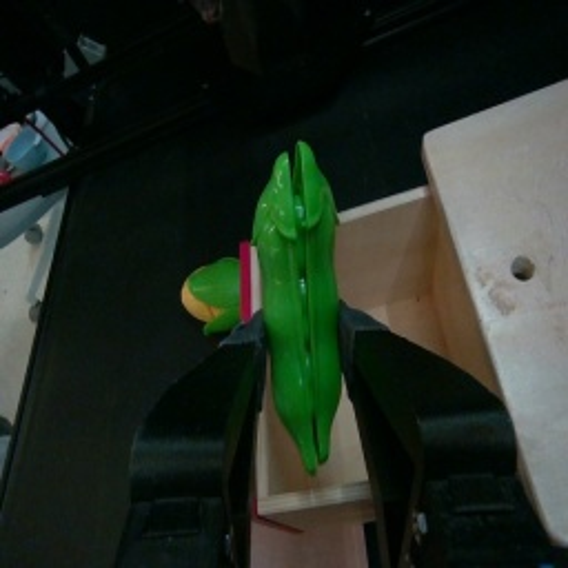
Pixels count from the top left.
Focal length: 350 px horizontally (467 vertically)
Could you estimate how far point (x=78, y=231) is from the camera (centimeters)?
43.3
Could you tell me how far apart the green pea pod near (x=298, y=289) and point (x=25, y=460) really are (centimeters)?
33.5
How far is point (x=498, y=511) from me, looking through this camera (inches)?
2.6
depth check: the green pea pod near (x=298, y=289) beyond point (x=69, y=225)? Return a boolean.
False
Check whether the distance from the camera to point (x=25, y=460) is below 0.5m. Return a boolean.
True
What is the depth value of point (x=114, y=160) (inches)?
18.4
